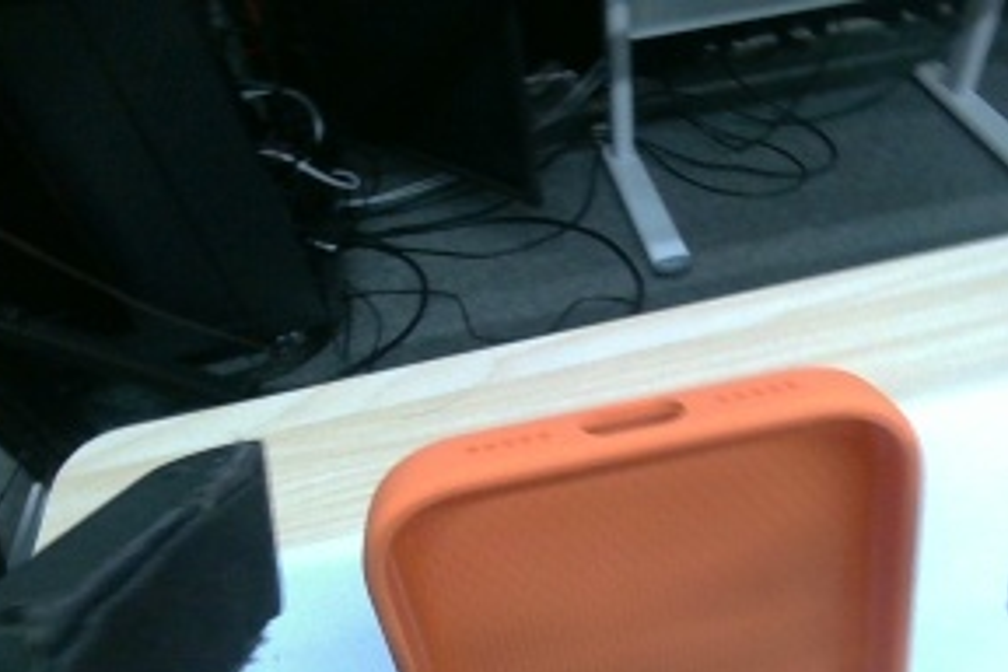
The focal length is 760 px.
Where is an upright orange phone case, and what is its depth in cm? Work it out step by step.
Pixel: (659, 614)
Edges: (376, 603), (911, 603)
Apparent span = 911 - 376 = 535 px
Physical span ≈ 7.7 cm
Depth = focal length × physical span / apparent span = 760 × 7.7 / 535 = 10.9 cm
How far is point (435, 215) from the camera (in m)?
1.555
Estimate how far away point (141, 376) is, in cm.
114.7
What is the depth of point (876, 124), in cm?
162.8
